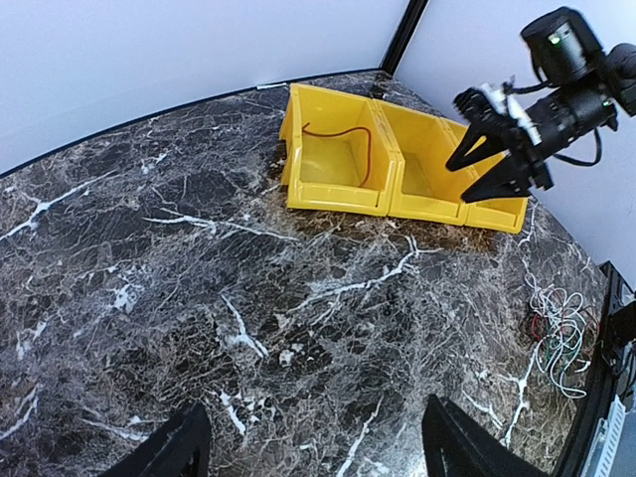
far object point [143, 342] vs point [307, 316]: point [307, 316]
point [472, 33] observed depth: 24 inches
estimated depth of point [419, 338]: 13 inches
